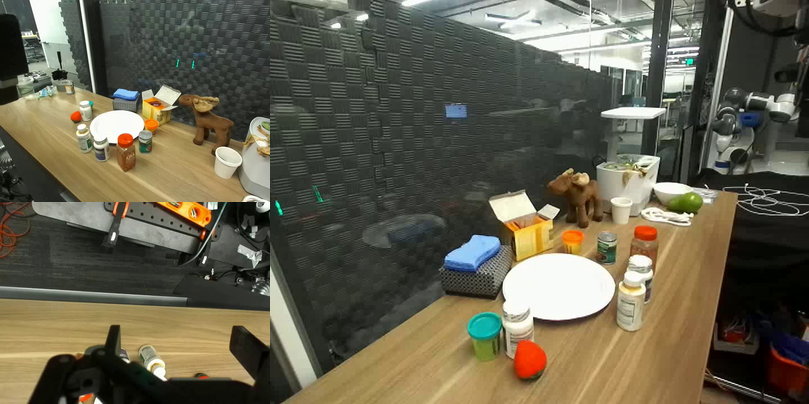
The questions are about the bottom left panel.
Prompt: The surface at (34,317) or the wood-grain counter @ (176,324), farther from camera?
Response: The farther one is the wood-grain counter @ (176,324).

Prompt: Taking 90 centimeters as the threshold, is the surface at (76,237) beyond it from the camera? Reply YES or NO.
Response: YES.

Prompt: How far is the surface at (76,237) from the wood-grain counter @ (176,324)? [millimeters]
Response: Estimated: 1113 millimeters.

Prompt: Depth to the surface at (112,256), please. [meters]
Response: The camera is 1.464 meters from the surface at (112,256).

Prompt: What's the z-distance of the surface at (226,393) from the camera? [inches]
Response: The depth is 3.4 inches.

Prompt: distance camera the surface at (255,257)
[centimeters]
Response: The depth is 66.3 centimeters.

